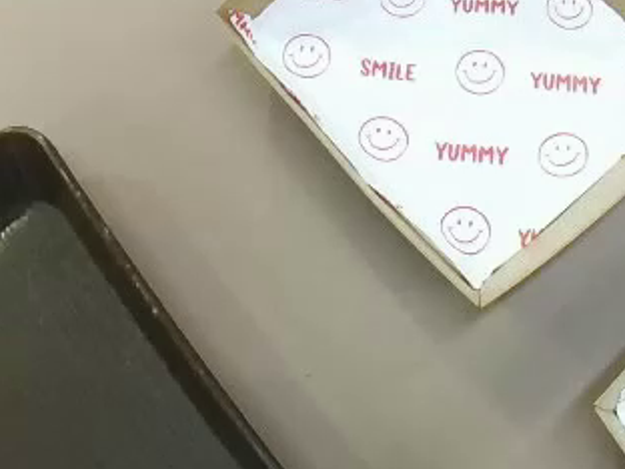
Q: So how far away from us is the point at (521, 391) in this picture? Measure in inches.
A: 9.2 inches.
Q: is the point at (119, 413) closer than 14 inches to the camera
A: Yes.
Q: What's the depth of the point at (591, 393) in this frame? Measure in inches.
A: 9.0 inches.
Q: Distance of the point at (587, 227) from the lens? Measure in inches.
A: 9.5 inches.
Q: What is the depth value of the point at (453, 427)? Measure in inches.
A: 9.2 inches.
